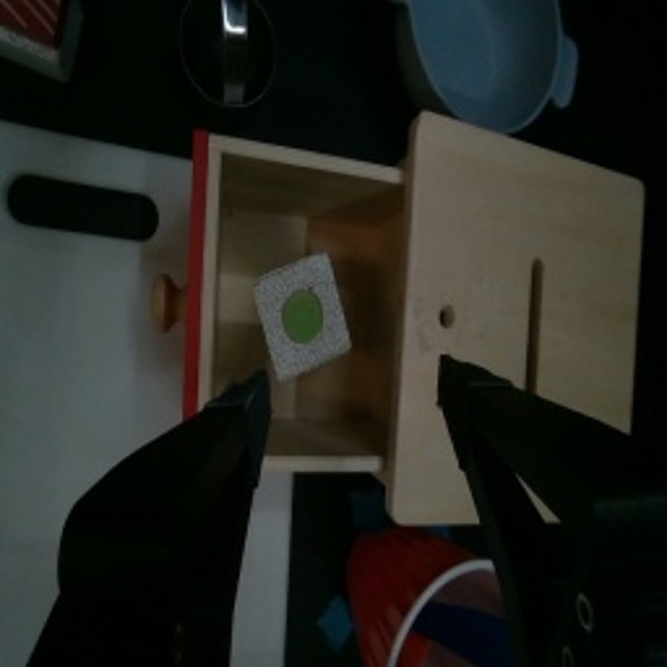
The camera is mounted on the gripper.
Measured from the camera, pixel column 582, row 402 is 24.3cm away.
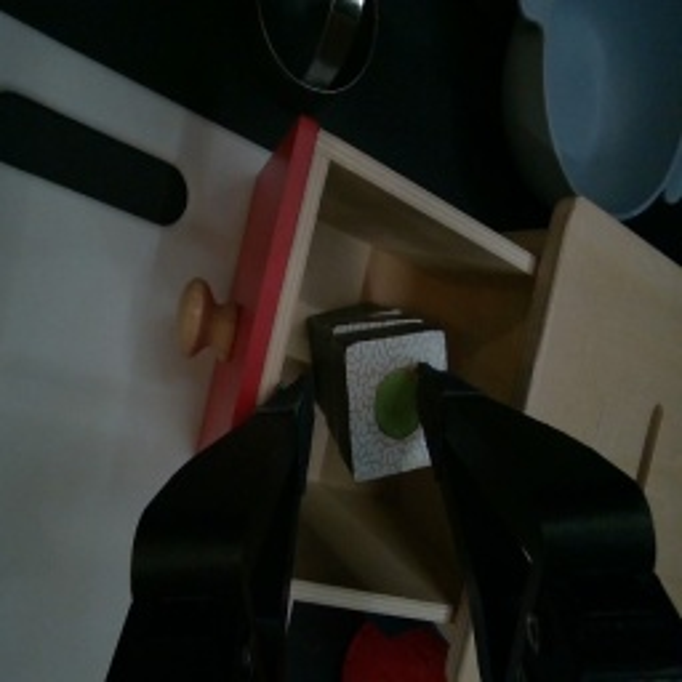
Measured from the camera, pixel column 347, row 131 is 23.0cm away.
